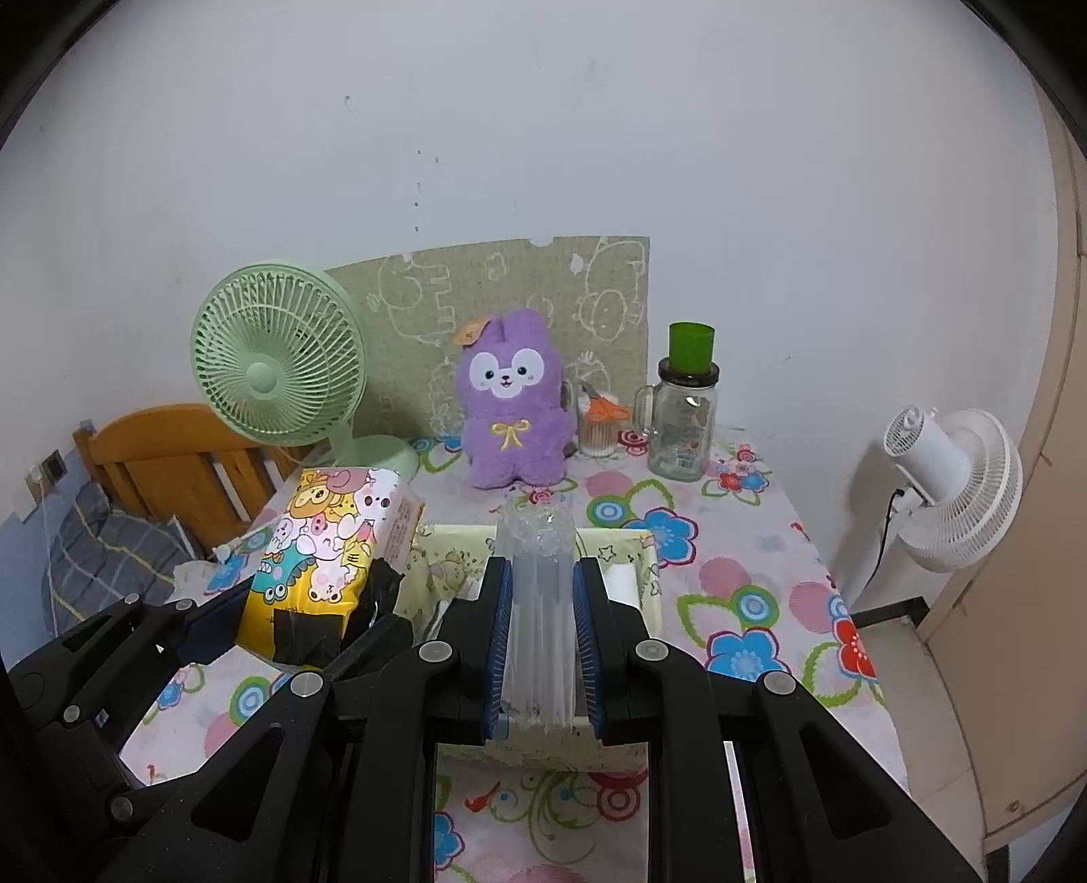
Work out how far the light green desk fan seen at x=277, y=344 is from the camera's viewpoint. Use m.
0.331 m
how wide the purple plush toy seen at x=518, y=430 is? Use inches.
4.7 in
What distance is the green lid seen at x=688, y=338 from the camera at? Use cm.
41.1 cm
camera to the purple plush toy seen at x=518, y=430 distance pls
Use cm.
48.1 cm
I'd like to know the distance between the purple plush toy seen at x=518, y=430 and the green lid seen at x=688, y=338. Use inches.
8.6 in
